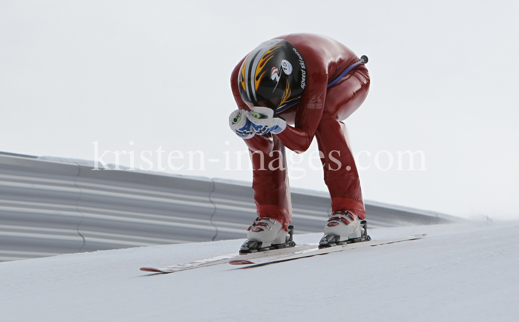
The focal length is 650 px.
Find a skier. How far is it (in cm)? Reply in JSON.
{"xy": [291, 120], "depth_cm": 371.7}
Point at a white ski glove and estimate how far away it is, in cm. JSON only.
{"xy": [265, 121], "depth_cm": 317.2}
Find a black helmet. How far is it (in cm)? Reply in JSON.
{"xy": [272, 74], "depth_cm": 330.9}
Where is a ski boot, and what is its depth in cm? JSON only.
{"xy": [267, 236], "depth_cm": 369.0}
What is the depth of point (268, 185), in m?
3.793
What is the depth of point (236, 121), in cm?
323.3
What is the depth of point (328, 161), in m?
3.631
